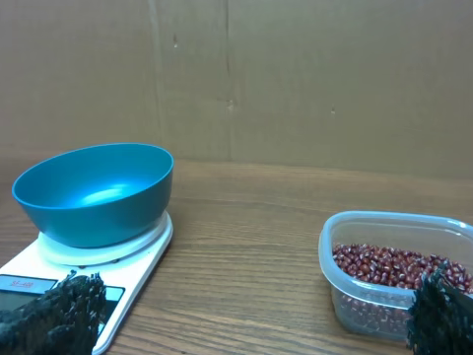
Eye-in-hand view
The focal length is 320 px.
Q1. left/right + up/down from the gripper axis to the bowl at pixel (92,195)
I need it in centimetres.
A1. left: 22.7 and down: 12.8

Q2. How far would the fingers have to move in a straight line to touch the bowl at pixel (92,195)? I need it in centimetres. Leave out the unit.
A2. 39.8

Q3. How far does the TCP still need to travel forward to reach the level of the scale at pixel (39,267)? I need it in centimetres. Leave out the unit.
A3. 19.0

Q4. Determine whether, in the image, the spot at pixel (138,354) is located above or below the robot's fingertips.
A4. below

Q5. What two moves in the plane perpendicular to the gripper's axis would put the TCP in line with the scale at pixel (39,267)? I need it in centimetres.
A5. left: 23.4 and down: 15.5

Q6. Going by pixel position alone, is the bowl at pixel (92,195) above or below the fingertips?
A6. above

